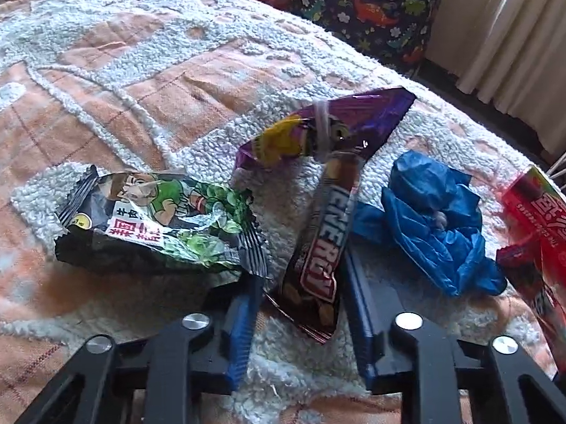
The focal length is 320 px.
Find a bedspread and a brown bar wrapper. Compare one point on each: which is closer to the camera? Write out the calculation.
Bedspread: pixel (101, 60), depth ≈ 17.6 cm
Brown bar wrapper: pixel (305, 295), depth ≈ 10.6 cm
Comparison: 10.6 < 17.6
Closer: brown bar wrapper
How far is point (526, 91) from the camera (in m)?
0.968
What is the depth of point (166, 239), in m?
0.098
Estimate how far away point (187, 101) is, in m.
0.160
